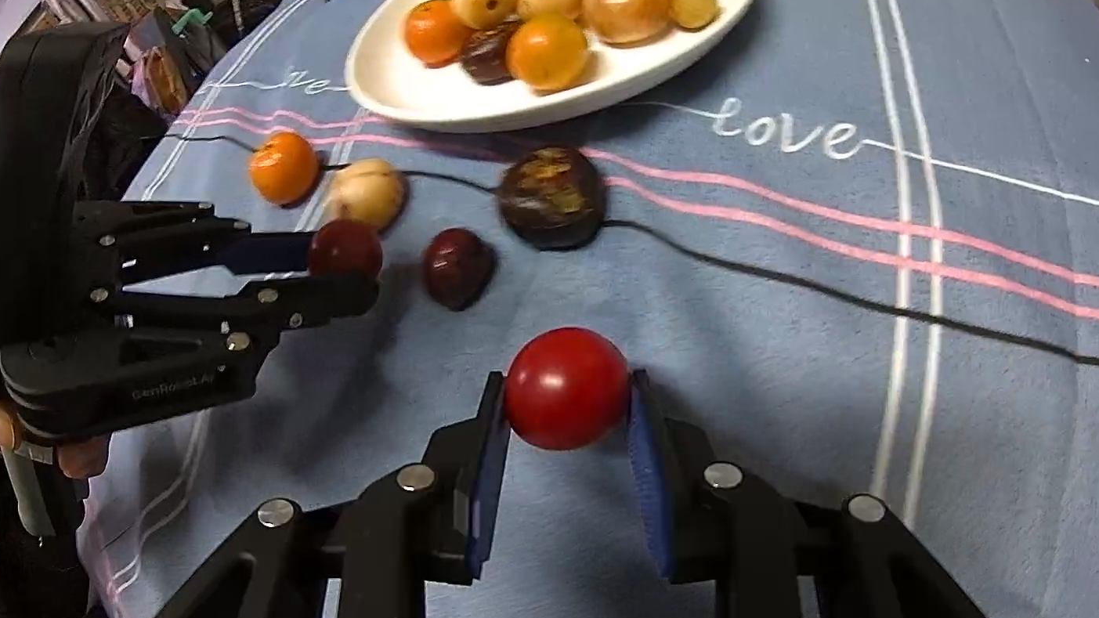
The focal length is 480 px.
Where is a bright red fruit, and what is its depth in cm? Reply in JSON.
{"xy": [566, 388], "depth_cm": 10.5}
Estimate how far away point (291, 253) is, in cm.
17.6
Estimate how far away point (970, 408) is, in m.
0.113
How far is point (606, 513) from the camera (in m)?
0.136
